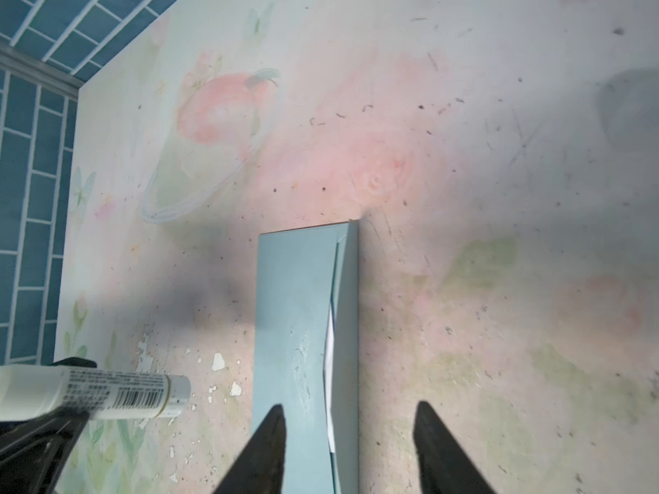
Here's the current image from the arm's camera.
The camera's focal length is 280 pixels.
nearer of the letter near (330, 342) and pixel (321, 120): The letter near (330, 342)
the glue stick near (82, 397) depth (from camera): 151 millimeters
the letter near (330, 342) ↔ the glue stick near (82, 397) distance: 143 millimeters
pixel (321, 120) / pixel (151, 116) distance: 320 millimeters
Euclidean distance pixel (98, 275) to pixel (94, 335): 90 millimeters
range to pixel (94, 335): 466 millimeters
